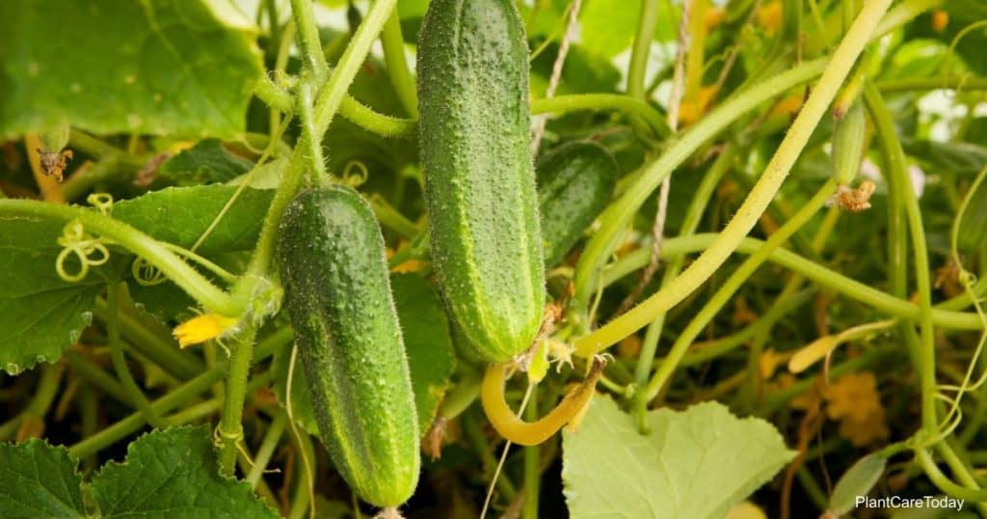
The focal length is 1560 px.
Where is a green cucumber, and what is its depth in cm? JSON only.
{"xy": [352, 341], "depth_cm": 52.6}
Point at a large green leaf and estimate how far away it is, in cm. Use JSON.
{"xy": [173, 480], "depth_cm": 58.3}
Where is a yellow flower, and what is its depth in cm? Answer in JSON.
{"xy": [202, 328], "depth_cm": 52.9}
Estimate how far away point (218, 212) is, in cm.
59.1
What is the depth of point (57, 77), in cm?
47.1
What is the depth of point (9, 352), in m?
0.59
